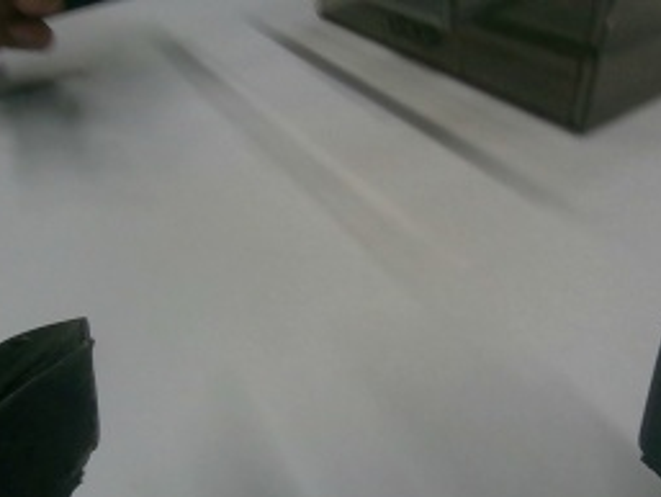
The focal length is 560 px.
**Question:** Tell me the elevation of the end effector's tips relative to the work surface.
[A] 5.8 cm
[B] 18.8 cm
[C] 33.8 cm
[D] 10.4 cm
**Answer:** A

